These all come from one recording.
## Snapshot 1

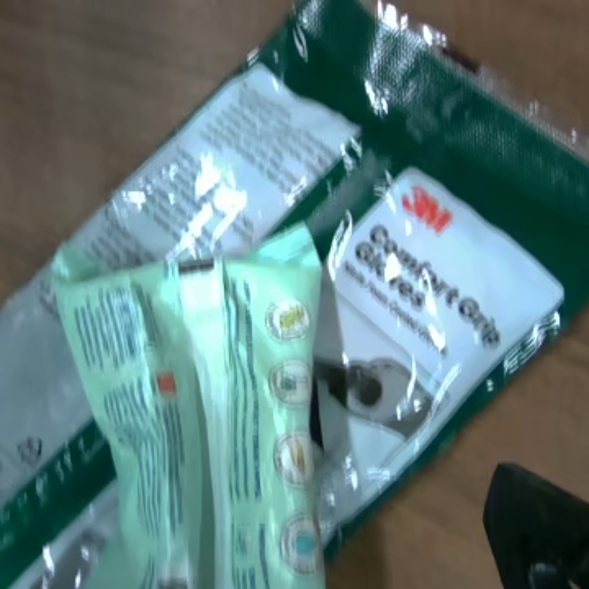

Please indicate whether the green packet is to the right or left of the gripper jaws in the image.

left

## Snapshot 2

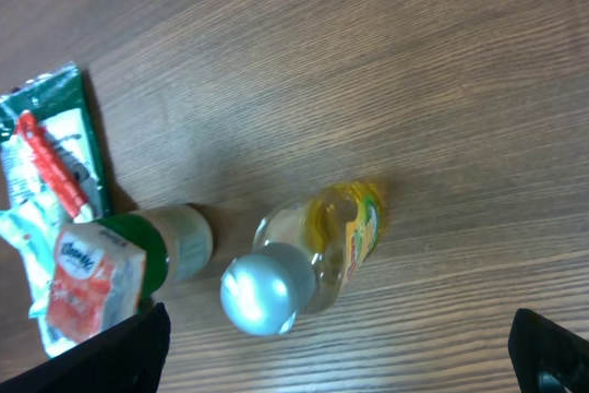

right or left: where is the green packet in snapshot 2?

left

